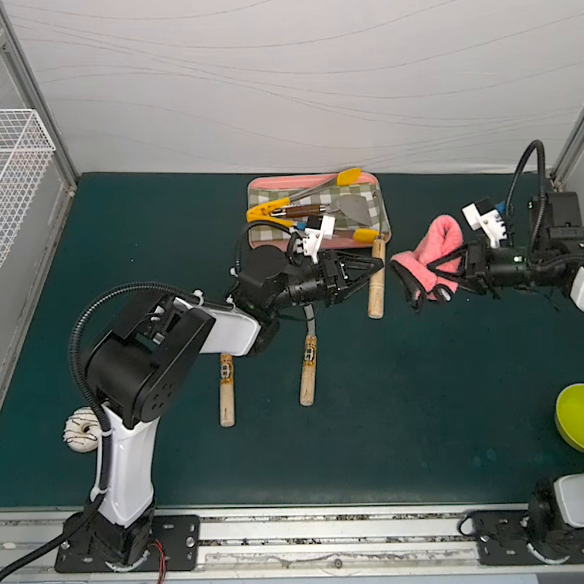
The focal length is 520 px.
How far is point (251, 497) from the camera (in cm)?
79.7
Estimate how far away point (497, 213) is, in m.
0.79
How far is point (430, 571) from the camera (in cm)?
73.1
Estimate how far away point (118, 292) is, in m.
0.52
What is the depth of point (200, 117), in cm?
113.9
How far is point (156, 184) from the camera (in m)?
1.23
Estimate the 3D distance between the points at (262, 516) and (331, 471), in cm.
12.4
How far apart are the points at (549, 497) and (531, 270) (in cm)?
29.7
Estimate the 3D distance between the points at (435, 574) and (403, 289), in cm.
40.8
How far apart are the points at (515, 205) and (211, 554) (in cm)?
68.0
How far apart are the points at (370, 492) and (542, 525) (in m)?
0.24
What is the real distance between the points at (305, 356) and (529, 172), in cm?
75.7
